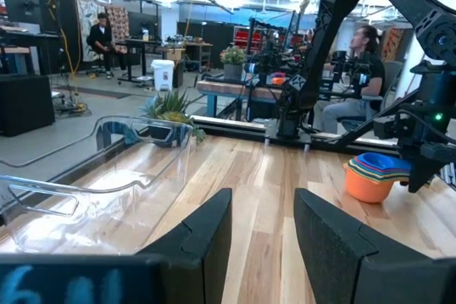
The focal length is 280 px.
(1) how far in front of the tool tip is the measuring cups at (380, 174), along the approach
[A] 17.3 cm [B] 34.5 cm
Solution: [B]
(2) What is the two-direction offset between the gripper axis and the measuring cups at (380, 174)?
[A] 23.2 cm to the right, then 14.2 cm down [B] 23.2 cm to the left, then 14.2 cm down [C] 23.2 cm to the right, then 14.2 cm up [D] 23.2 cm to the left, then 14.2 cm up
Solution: [A]
